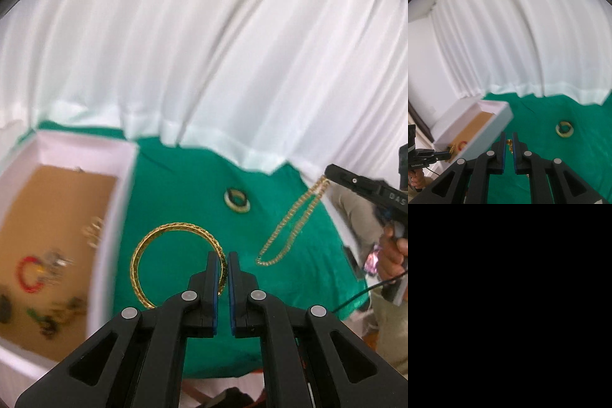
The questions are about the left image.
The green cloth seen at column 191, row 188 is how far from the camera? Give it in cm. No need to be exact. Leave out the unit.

53

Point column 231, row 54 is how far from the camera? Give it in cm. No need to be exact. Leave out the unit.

46

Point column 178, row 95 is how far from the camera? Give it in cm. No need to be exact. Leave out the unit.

56

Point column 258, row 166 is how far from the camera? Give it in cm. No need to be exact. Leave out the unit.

74

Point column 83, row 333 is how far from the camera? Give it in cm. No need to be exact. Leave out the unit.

20

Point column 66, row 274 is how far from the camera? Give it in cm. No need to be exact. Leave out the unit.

26

